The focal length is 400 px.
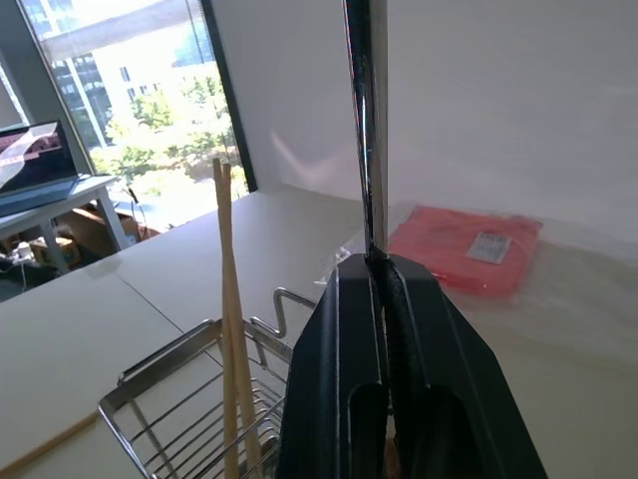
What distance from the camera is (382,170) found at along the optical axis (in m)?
0.083

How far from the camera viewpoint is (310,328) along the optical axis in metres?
0.072

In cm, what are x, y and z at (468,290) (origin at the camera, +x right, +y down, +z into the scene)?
(16.6, 5.4, 42.0)

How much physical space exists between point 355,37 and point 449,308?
0.166 ft

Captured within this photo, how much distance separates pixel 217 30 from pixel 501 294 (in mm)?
903

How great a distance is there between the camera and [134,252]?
72.1cm

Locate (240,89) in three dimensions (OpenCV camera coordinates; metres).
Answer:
(-0.188, -0.392, 1.019)

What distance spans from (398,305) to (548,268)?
1.371 ft

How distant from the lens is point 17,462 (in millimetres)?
346

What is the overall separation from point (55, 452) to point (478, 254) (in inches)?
18.26

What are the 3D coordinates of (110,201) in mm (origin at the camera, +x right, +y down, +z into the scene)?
(-649, -125, 1250)

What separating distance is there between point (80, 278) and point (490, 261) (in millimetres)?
637

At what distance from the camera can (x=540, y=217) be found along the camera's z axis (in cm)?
49.7

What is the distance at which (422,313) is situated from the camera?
0.069m

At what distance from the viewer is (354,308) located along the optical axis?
7.2 centimetres

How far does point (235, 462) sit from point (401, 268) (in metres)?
0.182

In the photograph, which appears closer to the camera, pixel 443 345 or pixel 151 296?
pixel 443 345

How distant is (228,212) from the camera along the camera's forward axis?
229mm

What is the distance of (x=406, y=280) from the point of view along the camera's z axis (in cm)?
7.7
